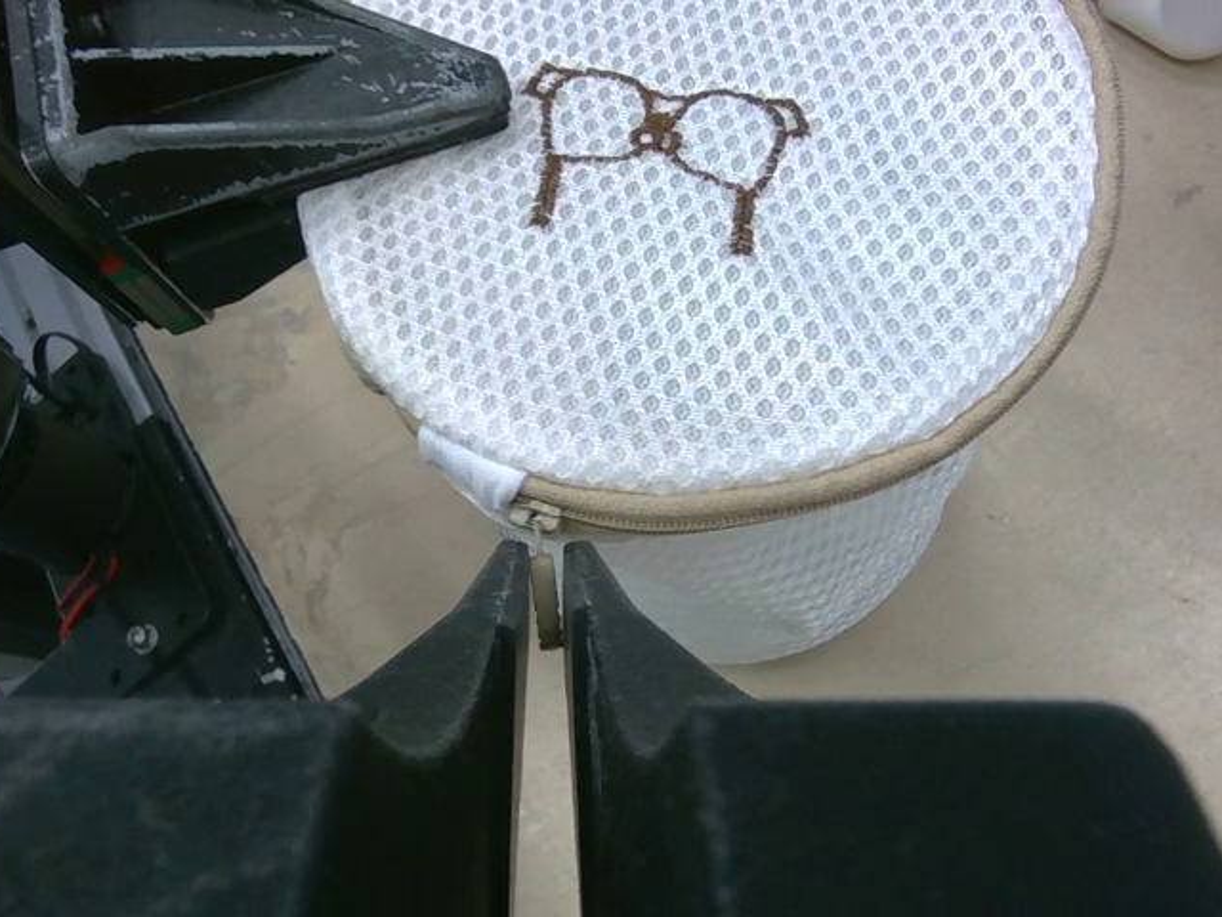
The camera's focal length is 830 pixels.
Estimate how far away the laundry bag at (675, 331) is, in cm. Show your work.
Real size ≈ 13.1 cm
Edge pixels: (338, 331), (1072, 331)
Apparent size = 1072 - 338 = 734 px
Distance from the camera = focal length × real size / apparent size = 830 × 13.1 / 734 = 14.8 cm
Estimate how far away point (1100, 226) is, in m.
0.15
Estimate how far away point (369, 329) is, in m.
0.15
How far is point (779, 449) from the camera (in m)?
0.14
